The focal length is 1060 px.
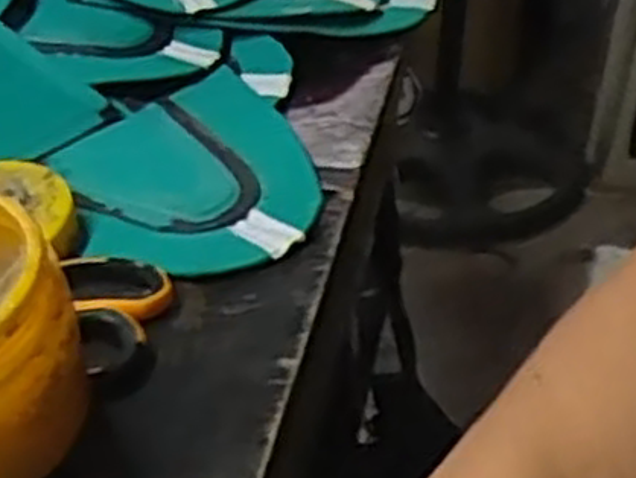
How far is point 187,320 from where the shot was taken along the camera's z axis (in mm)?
473

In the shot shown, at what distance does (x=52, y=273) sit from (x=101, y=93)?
264mm

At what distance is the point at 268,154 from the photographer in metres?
0.57

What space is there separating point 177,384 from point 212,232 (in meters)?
0.10

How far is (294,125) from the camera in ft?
1.99

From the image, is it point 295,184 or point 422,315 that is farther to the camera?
point 422,315

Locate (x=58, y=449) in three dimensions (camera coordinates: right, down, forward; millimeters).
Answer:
(-93, 76, 379)

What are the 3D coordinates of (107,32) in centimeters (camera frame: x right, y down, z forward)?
(-13.2, -12.9, 65.2)

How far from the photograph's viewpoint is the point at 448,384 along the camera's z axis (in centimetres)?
151.4

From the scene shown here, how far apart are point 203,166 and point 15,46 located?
153 millimetres

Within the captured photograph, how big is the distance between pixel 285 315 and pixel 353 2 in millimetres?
304

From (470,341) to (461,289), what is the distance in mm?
91

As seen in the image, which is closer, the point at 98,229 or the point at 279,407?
the point at 279,407

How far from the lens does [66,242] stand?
1.650 feet

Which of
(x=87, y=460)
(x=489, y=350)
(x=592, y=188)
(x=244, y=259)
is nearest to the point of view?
(x=87, y=460)

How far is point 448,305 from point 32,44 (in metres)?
1.07

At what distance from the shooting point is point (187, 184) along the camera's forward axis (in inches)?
21.46

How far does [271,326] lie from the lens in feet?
1.53

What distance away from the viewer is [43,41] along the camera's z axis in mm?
634

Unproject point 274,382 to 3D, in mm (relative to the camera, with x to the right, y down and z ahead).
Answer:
(-18, 58, 440)

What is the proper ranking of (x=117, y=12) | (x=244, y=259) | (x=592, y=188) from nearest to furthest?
(x=244, y=259), (x=117, y=12), (x=592, y=188)

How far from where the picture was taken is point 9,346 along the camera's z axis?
0.34 m

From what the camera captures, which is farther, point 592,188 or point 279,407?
point 592,188
